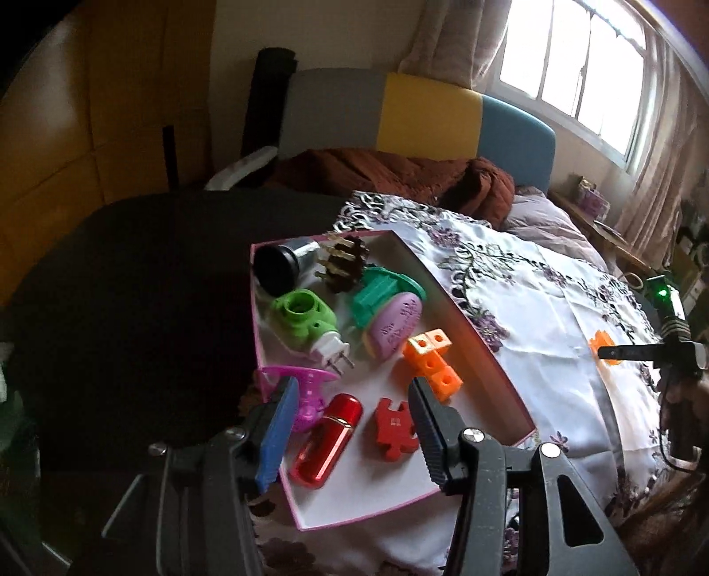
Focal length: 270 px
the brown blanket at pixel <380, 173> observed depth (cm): 73.8
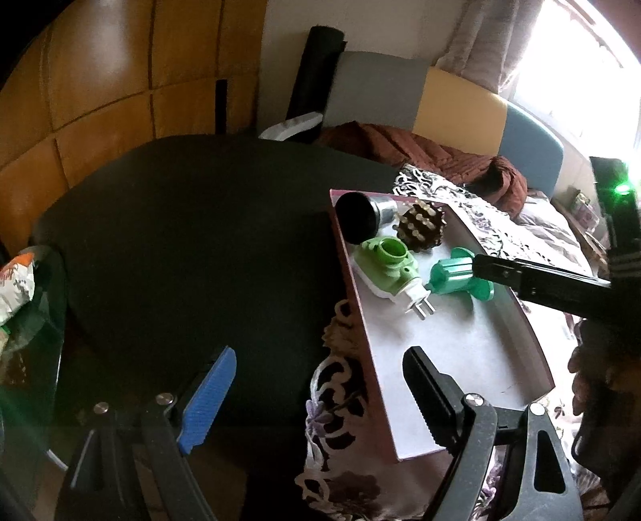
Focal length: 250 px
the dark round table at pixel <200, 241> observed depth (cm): 25.6
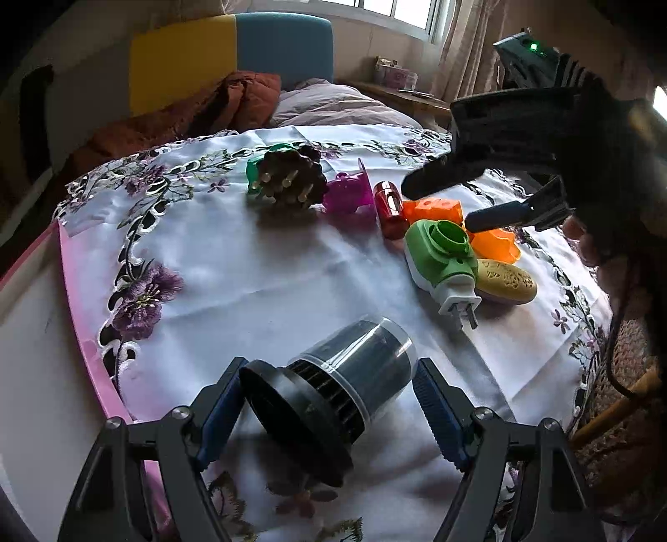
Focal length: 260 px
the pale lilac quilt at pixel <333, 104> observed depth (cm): 51.5
